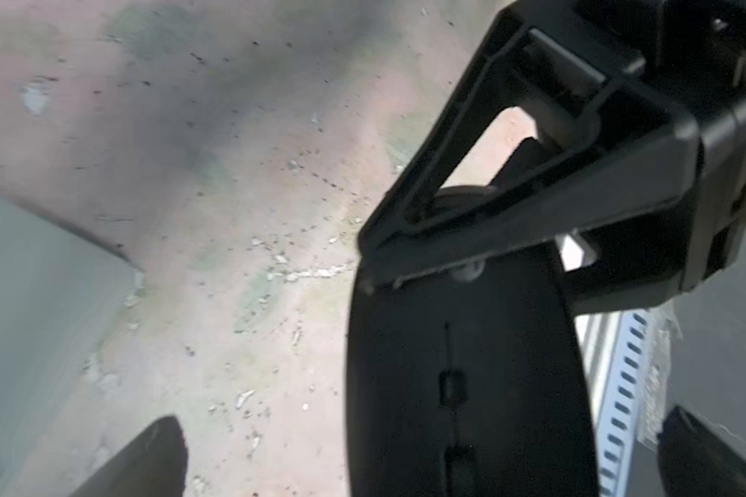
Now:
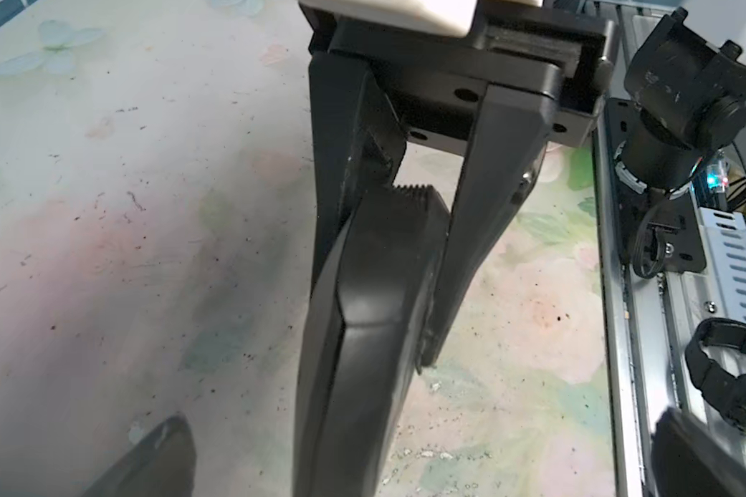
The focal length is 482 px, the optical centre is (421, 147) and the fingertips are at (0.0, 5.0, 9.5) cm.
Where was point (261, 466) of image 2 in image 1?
[200, 187]
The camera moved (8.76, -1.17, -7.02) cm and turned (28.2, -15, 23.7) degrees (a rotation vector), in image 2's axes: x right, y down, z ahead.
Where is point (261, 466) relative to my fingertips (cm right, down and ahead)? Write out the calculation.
Match in image 1: (200, 187)
Lens distortion: small
With the camera's turn undone = (200, 187) rotated by (-28.2, 15, -23.7) degrees = (399, 517)
Disparity in x = 399 - 261 = 138 px
Pixels from centre = 399 - 421 = -22 px
Depth = (focal length * move right - pixels from centre * move ahead) / disparity = (482 * 8.76 - (-22) * (-7.02)) / 138 = (4222.32 - 154.44) / 138 = 4067.88 / 138 = 29.5 cm
Right of the camera ~ -9.8 cm
Down from the camera ~ 18.2 cm
From the fingertips = (right, down, depth) - fingertips = (-9.8, 18.2, 29.5) - (0.0, 5.0, 9.5) = (-9.8, 13.2, 20.0) cm
Between the fingers? no
